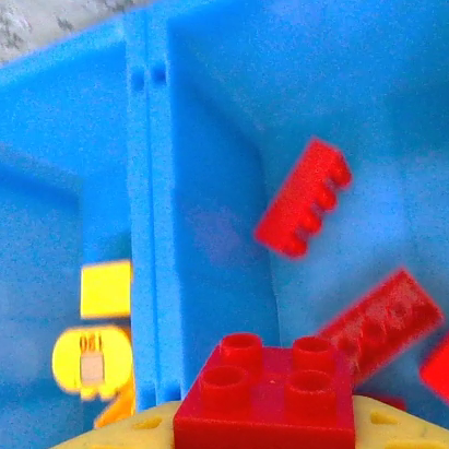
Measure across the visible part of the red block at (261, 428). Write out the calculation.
True size ≈ 2.9 cm
Opposite edges: (174, 428), (353, 428)
Apparent size = 353 - 174 = 179 px
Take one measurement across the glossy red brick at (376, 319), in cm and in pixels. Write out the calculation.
True size ≈ 3.2 cm
Opposite edges: (361, 299), (401, 351)
Apparent size = sqrt((401 - 361)^2 + (351 - 299)^2) = 66 px
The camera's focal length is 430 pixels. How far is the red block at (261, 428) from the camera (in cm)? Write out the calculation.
Distance from the camera = focal length * true size / apparent size = 430 * 2.9 / 179 = 7.0 cm
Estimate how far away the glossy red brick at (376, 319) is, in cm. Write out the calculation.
Distance from the camera = focal length * true size / apparent size = 430 * 3.2 / 66 = 20.8 cm
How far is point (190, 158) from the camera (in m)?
0.19
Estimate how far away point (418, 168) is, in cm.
24.3
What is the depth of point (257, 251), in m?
0.25
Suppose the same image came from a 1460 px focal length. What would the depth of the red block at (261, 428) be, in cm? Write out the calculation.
Distance from the camera = focal length * true size / apparent size = 1460 * 2.9 / 179 = 23.7 cm
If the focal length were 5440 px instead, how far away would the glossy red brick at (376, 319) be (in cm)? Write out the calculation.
Distance from the camera = focal length * true size / apparent size = 5440 * 3.2 / 66 = 263.8 cm
